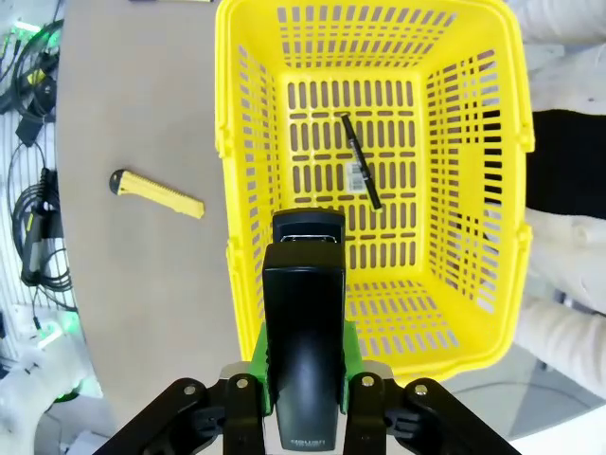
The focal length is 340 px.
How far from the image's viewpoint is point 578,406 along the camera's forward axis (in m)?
0.625

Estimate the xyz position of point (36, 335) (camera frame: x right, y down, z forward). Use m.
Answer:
(-0.612, 0.226, 0.596)

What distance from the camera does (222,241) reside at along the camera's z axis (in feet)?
1.498

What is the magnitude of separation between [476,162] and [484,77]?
8.8cm

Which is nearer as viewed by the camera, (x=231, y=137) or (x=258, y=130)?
(x=231, y=137)

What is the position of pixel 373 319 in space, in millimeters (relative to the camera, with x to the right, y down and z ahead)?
(78, 92, 369)

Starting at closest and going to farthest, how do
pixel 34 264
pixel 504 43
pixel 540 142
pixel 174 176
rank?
pixel 504 43 < pixel 540 142 < pixel 174 176 < pixel 34 264

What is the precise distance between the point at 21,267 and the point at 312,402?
0.832 m

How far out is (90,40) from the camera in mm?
389

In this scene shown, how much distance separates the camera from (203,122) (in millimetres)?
422

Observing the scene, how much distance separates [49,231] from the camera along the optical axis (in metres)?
0.583

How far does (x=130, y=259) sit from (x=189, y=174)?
157mm

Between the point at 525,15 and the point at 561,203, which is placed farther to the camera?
the point at 525,15

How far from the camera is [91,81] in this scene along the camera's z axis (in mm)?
404

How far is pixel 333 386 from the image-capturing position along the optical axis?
13.0 centimetres

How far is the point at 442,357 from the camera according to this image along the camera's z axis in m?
0.298

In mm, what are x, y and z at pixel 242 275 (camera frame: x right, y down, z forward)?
(-48, 31, 268)

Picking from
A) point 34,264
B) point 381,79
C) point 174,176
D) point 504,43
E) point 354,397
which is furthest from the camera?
point 34,264

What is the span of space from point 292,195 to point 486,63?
0.278 metres

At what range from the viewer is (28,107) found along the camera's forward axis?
515 millimetres

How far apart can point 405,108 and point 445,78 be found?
76mm

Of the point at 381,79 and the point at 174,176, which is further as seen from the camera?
the point at 174,176

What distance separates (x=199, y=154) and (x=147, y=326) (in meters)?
0.276
